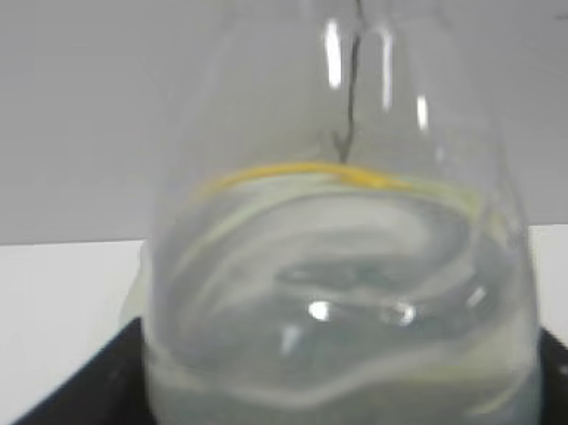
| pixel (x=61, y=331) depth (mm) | 449 |
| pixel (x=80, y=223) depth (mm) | 494 |
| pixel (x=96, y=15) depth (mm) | 400 |
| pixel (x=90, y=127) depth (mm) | 447 |
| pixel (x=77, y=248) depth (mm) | 506 |
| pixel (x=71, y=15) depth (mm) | 400 |
